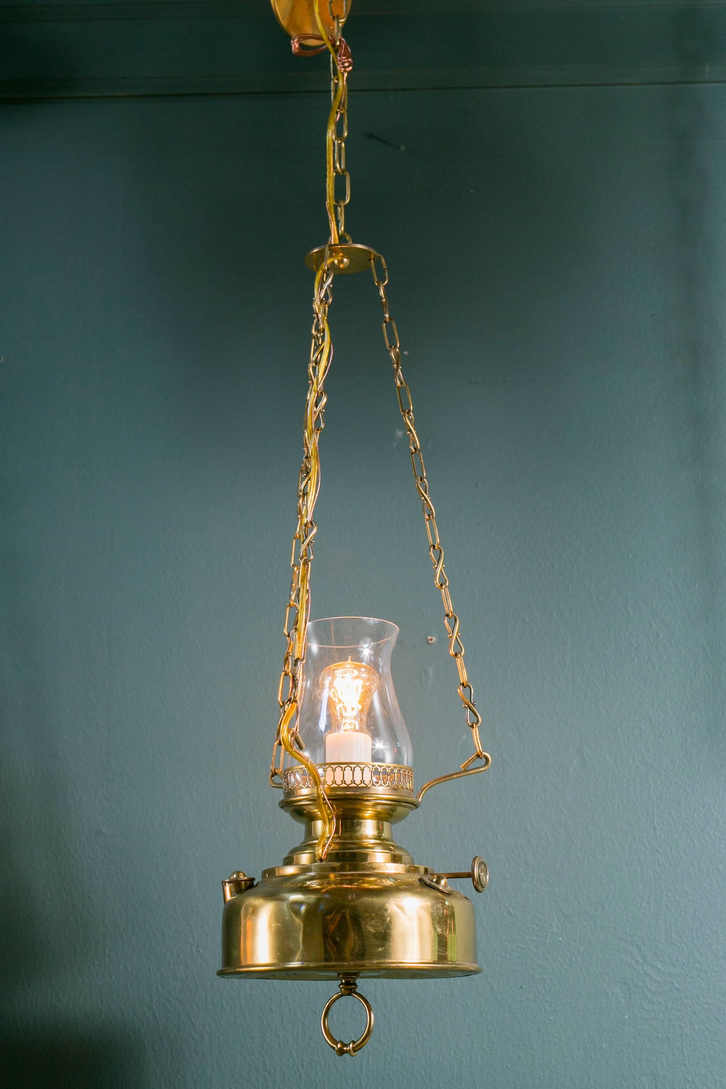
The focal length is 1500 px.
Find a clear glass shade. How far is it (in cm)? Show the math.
Location: (352, 694)
Edges: (343, 616), (359, 762)
Size in the image = sqrt((359 - 343)^2 + (762 - 616)^2) = 147 px
True size ≈ 14.0 cm
Depth = focal length * true size / size in the image = 1500 * 14.0 / 147 = 142.9 cm
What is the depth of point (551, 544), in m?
1.83
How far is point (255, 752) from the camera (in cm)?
176.7
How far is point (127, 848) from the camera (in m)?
1.74
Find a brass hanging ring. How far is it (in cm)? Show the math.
Location: (367, 1030)
Edges: (345, 1054), (349, 979)
Size in the image = sqrt((349 - 345)^2 + (1054 - 979)^2) = 75 px
True size ≈ 6.8 cm
Depth = focal length * true size / size in the image = 1500 * 6.8 / 75 = 136.0 cm
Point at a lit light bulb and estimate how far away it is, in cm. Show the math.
Location: (348, 710)
Edges: (347, 761), (349, 659)
Size in the image = sqrt((349 - 347)^2 + (761 - 659)^2) = 102 px
True size ≈ 9.7 cm
Depth = focal length * true size / size in the image = 1500 * 9.7 / 102 = 142.6 cm
